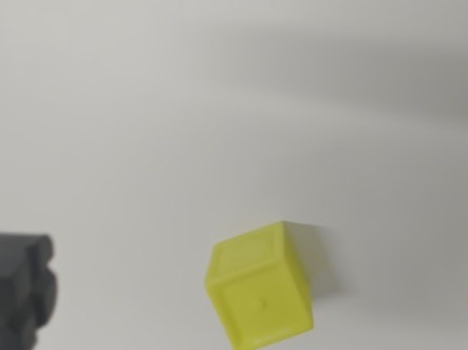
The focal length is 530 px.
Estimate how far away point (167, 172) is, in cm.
37.6
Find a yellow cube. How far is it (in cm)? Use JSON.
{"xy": [257, 286], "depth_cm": 33.5}
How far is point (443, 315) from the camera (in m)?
0.392
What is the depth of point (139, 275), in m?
0.391
